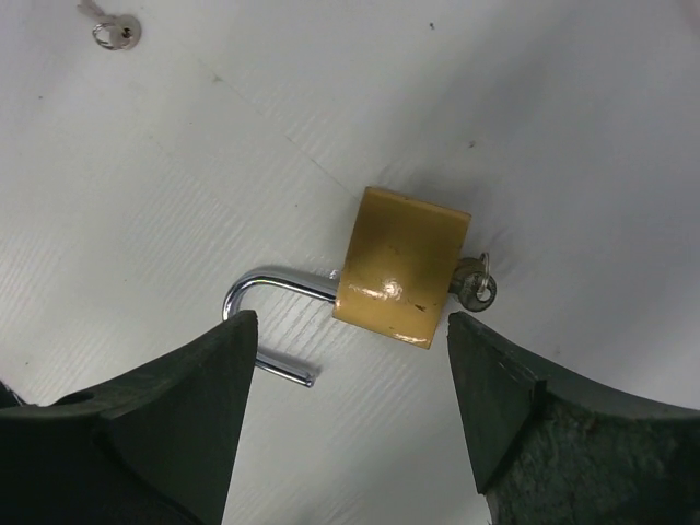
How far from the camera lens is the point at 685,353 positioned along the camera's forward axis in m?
0.203

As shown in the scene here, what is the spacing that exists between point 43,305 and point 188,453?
22.5 cm

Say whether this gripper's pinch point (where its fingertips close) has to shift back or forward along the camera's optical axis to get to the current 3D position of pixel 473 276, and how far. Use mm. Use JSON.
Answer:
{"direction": "forward", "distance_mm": 48}

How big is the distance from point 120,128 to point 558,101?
0.217 m

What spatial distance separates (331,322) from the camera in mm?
227

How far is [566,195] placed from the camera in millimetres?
197

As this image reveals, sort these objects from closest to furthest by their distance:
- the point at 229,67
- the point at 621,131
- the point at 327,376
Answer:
the point at 621,131 → the point at 229,67 → the point at 327,376

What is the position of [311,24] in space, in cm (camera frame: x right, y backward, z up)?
(-2.0, -19.9, 11.4)

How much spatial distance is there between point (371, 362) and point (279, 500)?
0.108m

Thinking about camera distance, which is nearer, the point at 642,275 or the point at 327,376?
the point at 642,275

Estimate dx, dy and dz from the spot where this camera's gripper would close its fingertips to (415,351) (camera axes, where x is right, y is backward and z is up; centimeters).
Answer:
(3.2, -7.4, -2.5)

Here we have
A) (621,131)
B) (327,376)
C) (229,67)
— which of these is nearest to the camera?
(621,131)

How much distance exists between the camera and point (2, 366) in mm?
268

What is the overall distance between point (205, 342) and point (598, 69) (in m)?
0.195

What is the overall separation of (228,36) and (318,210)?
9.5 cm

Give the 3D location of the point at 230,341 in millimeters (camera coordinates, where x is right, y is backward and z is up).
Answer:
(-34, -117, -20)

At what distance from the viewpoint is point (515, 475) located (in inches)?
3.44

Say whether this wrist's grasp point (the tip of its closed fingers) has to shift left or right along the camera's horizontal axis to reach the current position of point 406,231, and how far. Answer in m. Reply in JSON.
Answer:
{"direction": "right", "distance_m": 0.024}

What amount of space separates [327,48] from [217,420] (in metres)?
0.171

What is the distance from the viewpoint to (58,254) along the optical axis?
0.245 m

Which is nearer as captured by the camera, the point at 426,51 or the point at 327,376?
the point at 426,51

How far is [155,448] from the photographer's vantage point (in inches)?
2.93

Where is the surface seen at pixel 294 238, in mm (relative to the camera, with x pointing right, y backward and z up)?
(-30, -221, 15)

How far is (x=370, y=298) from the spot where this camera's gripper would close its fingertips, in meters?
0.054

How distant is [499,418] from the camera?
0.317 ft

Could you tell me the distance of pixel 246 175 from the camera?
0.219 meters

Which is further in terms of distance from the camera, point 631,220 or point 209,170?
point 209,170
